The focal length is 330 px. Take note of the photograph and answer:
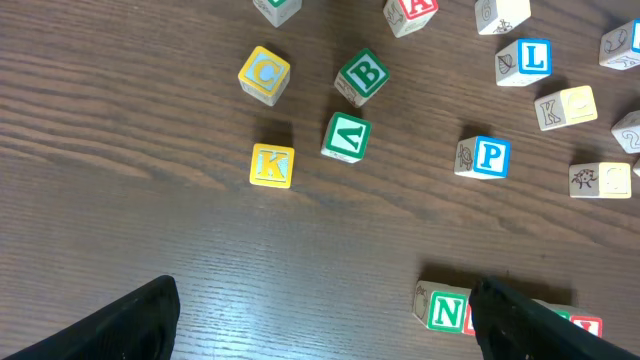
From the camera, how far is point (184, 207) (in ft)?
0.855

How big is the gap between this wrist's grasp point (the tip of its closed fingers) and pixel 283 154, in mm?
158

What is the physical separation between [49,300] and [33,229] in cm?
5.6

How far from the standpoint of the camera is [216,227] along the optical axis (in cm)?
26.3

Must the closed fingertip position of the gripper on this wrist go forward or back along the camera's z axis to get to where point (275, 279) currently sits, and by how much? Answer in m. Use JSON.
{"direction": "forward", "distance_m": 0.171}

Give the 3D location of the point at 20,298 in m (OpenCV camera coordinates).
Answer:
(-0.229, 0.090, 0.244)

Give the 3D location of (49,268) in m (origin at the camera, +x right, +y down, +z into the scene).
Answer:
(-0.210, 0.068, 0.247)

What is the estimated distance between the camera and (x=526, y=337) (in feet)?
0.231

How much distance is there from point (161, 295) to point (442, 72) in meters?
0.284

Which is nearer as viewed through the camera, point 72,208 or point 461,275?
point 72,208

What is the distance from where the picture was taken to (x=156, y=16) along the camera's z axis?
0.867 feet

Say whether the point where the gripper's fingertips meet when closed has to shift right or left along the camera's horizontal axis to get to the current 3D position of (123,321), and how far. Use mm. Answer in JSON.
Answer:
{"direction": "left", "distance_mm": 42}

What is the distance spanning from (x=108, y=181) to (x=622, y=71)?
18.71 inches

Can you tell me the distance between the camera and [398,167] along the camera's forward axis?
11.11 inches

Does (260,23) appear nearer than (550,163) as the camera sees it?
Yes

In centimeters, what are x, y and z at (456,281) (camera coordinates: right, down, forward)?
(11.8, 8.9, 28.4)

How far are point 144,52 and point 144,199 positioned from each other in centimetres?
11.9

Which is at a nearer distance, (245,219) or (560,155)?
(245,219)

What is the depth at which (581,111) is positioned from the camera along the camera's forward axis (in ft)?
0.891

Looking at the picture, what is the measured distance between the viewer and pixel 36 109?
25.1cm

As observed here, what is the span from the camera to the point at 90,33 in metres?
0.258

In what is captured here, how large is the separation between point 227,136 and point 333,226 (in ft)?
0.377

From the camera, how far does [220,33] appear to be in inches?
10.61

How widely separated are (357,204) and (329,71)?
0.116 meters

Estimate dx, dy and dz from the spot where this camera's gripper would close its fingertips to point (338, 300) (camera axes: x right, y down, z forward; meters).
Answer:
(0.015, 0.067, 0.177)
